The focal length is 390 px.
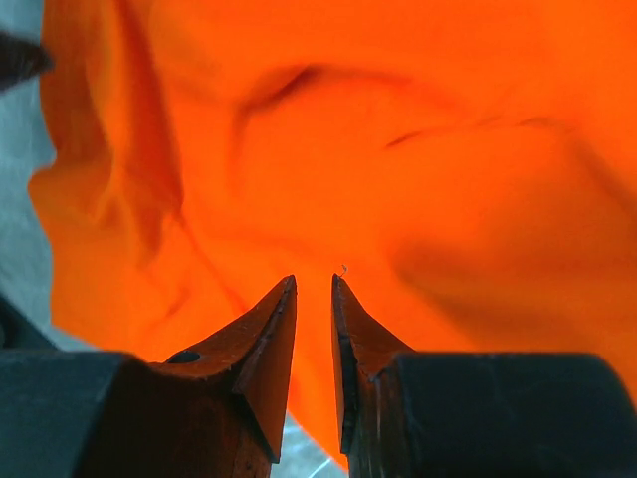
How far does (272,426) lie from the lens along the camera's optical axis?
0.086 m

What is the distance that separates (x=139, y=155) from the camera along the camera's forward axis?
0.716 feet

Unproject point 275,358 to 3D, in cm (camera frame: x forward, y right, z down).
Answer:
(9.1, -1.2, 2.8)

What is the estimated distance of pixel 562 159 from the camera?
0.506 ft

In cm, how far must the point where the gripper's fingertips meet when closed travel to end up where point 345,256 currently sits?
5.7

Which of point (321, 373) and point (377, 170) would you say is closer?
point (377, 170)

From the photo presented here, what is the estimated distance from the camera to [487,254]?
0.590 feet

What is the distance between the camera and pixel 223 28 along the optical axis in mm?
180

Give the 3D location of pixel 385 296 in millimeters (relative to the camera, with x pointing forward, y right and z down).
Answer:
(204, 31, 31)

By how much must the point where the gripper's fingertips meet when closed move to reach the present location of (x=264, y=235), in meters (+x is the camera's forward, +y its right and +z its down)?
(0.066, -0.029, -0.019)

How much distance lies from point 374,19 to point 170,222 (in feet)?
0.515

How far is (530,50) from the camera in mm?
146

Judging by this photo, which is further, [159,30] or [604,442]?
[159,30]

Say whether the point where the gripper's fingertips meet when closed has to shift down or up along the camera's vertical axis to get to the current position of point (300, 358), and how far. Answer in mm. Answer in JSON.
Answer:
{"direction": "down", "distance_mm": 55}

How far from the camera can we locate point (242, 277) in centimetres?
23.0

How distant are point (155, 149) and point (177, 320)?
0.362ft

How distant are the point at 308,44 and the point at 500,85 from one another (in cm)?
8.2

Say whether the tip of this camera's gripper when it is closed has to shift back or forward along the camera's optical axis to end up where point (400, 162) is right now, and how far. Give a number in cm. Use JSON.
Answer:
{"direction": "forward", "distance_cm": 2.9}

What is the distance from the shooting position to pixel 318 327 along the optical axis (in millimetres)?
224

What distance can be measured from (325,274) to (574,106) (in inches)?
5.27

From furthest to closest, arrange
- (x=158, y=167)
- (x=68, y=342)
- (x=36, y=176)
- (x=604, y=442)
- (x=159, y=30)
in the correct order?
(x=68, y=342)
(x=36, y=176)
(x=158, y=167)
(x=159, y=30)
(x=604, y=442)

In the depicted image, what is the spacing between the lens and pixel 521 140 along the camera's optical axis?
15.7cm

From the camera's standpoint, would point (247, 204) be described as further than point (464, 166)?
Yes

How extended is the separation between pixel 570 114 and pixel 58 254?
1.037 ft

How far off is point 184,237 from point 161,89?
0.083 m

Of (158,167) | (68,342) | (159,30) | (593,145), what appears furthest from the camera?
(68,342)

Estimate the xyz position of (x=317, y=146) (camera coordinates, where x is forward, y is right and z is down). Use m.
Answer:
(0.188, -0.005, -0.043)
